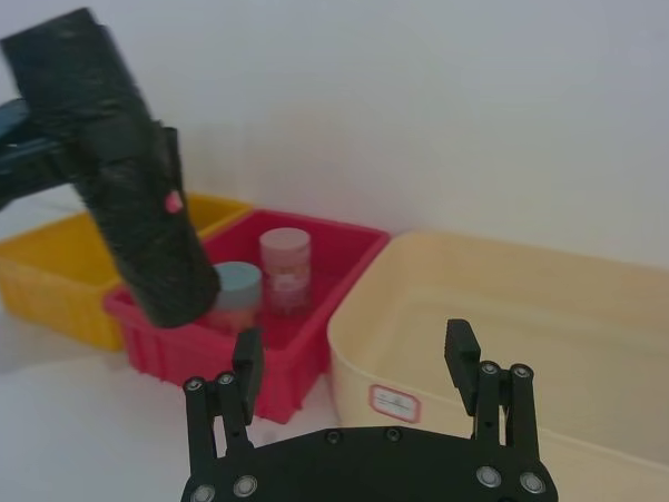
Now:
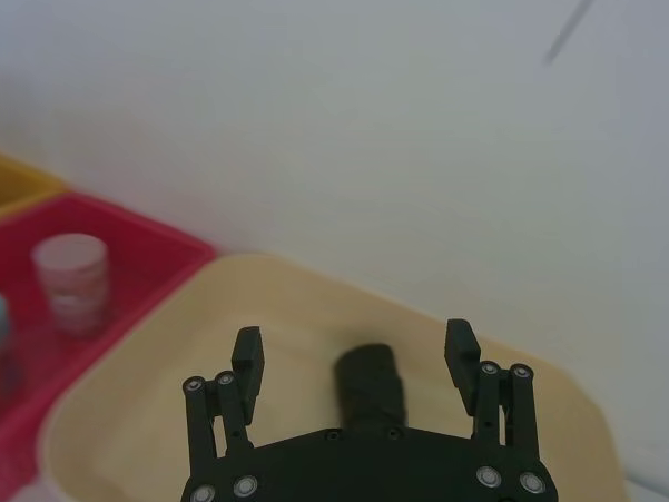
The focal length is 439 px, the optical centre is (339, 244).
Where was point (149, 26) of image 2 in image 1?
[327, 56]
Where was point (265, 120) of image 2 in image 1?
[429, 108]
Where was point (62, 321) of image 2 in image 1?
[281, 300]
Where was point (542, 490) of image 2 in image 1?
on the gripper
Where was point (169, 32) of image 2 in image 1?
[344, 56]
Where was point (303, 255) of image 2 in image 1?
[470, 222]
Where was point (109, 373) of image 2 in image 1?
[349, 313]
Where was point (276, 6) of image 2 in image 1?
[436, 11]
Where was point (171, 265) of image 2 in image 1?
[352, 254]
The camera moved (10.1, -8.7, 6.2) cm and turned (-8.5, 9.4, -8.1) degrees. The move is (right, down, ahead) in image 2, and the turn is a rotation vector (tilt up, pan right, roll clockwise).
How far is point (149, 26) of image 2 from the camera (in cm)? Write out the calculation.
Same point in image 1: (327, 56)
Lens distortion: small
Corrected for the turn = (327, 56) rotated by (8.5, -9.4, 8.1) degrees = (284, -35)
Parallax in x = 284 - 149 = 135 px
Pixels from centre = 284 - 339 = -55 px
Depth = (focal length · move right - pixels from centre · move ahead) / parallax = (439 · 10.1 - (-55) · 6.2) / 135 = (4433.9 - (-341)) / 135 = 4774.9 / 135 = 35.4 cm
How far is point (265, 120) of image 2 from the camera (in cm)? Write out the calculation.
Same point in image 1: (429, 108)
Lens distortion: small
Corrected for the turn = (429, 108) rotated by (8.5, -9.4, 8.1) degrees = (382, 47)
Parallax in x = 382 - 265 = 117 px
Pixels from centre = 382 - 339 = 43 px
Depth = (focal length · move right - pixels from centre · move ahead) / parallax = (439 · 10.1 - 43 · 6.2) / 117 = (4433.9 - 266.6) / 117 = 4167.3 / 117 = 35.6 cm
